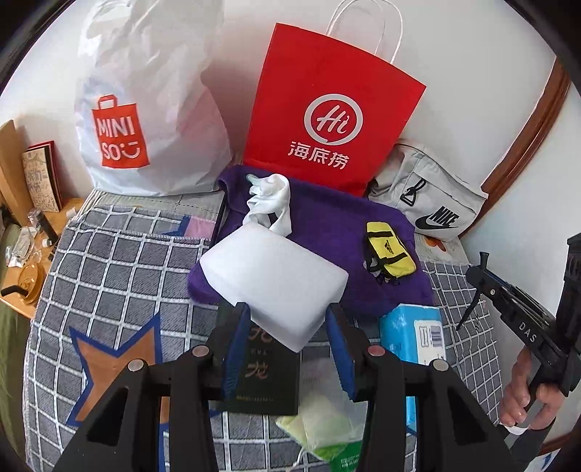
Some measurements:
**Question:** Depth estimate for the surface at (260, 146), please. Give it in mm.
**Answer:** Around 312 millimeters.

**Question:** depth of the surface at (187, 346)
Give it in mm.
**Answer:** Around 206 millimeters.

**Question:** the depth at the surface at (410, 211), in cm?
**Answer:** Around 39.8 centimeters.

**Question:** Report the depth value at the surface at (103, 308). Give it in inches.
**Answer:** Around 7.6 inches.

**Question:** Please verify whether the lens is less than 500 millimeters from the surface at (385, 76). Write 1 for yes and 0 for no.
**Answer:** 1

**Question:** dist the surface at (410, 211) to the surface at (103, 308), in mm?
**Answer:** Around 533 millimeters.

